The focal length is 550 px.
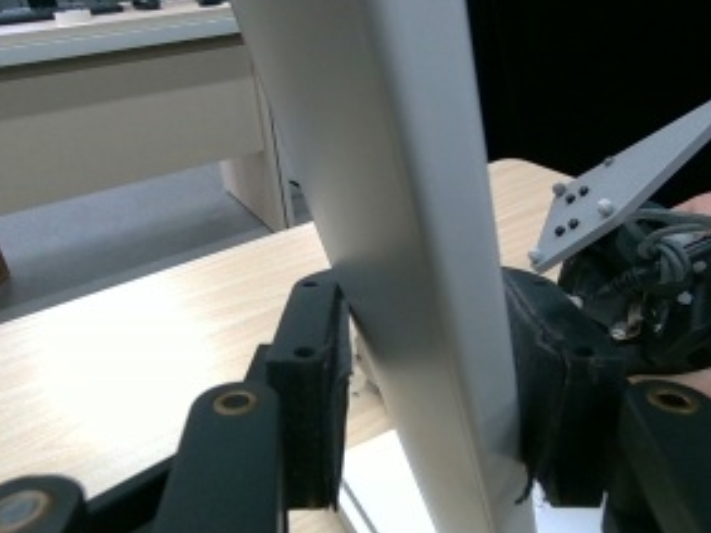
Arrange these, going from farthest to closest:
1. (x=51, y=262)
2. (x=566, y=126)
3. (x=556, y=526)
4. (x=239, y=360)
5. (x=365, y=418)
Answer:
(x=51, y=262) → (x=566, y=126) → (x=239, y=360) → (x=365, y=418) → (x=556, y=526)

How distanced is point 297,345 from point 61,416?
0.343 metres

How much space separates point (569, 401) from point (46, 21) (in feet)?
5.744

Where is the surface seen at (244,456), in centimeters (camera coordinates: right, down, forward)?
(-1.2, 2.1, 6.1)

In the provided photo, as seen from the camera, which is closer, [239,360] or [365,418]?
[365,418]

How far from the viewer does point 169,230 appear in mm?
2087

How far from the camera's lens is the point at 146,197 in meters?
2.372

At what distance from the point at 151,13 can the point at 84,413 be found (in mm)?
1418

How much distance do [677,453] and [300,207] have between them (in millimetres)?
2095

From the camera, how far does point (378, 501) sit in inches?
10.27

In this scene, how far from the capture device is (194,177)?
99.09 inches

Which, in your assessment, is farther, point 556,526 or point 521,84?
point 521,84

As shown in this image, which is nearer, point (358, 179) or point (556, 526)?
point (358, 179)

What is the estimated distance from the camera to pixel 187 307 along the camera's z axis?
456mm

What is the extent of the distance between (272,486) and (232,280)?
0.443 meters

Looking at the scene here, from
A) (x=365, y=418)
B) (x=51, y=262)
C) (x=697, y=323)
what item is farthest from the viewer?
(x=51, y=262)

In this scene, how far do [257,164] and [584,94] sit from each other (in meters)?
1.102

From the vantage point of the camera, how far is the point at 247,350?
401 mm

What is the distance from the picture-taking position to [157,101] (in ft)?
5.040

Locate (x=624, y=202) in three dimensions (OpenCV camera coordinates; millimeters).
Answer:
(96, -23, 191)

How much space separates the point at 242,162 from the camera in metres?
2.059

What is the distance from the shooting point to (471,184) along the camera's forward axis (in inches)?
2.36

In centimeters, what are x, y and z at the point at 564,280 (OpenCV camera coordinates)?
(8.7, 0.6, 22.2)
